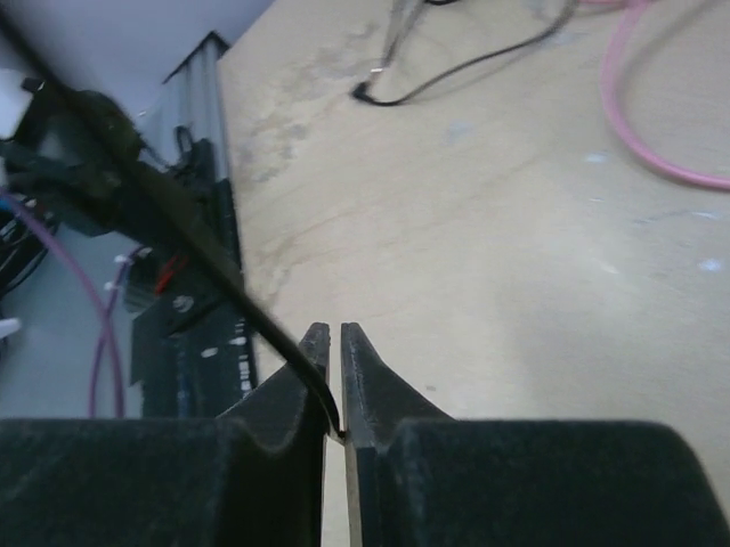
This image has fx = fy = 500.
Need the farther of the spot at pixel (729, 326) and the spot at pixel (395, 122) from the camera.
the spot at pixel (395, 122)
I'm wondering how far the spot at pixel (611, 383) is from the spot at pixel (395, 122). Report lengths in inches. Roughly is fine.
8 in
Could you estimate how far the spot at pixel (278, 416) is from the camera in inches? Roughly is fine.
3 in
Which of the spot at pixel (611, 383) or the spot at pixel (37, 402) is the shorter distance from the camera?
the spot at pixel (611, 383)
How far does the camera sit from the spot at pixel (61, 517) in inches? Roughly is fine.
1 in
Give me the range from the camera to the spot at pixel (435, 313). Report lengths in inches. Roughly is fine.
10 in
Please determine how far apart the spot at pixel (37, 402) and the spot at pixel (729, 326) are. Report lengths in inches. Roughly is fine.
22 in
